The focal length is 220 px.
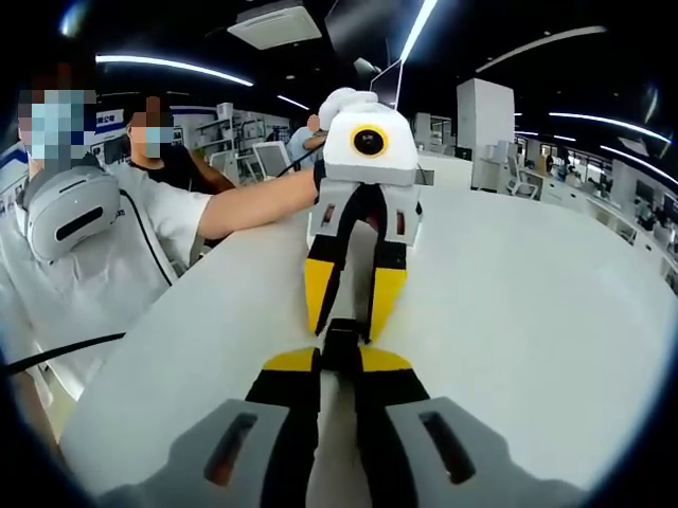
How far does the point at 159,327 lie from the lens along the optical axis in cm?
14.4

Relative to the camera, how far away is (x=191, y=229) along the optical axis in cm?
32.4

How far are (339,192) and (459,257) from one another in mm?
158

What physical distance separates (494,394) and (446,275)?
5.09 inches

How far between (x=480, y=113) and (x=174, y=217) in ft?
16.247

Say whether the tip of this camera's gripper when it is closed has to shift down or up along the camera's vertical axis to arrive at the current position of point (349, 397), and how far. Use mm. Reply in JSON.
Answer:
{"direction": "down", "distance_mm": 28}

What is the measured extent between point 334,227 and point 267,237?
0.548 ft

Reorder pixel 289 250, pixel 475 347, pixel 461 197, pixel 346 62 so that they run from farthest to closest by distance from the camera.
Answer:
pixel 346 62, pixel 461 197, pixel 289 250, pixel 475 347

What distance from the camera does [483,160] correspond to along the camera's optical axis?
3473 mm

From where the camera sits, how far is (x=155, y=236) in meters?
0.265

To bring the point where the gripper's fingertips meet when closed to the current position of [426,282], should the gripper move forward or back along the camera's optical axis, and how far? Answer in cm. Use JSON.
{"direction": "forward", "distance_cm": 7.0}

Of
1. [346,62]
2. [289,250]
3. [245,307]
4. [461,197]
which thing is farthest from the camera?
[346,62]

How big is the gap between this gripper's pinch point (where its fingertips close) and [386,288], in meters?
0.042

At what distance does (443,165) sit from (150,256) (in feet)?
6.741

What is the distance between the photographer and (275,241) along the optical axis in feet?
0.956

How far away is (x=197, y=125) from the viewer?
12.612ft

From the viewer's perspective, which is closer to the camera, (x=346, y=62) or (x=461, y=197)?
(x=461, y=197)

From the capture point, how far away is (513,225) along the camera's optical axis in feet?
1.022

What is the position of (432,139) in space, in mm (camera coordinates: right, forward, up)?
(2383, 4728, 2872)

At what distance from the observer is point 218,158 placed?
2.874 metres

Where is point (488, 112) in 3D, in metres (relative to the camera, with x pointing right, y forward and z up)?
(2.998, 2.998, 2.793)

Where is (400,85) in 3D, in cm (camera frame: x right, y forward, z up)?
(19.0, 51.5, 51.0)

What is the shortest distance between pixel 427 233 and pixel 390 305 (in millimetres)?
183

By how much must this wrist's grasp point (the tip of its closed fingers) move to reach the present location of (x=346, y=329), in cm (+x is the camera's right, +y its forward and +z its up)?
(-0.6, 1.4, 0.4)

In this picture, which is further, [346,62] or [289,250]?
[346,62]

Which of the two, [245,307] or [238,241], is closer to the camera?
[245,307]

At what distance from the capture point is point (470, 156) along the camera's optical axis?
12.048 feet
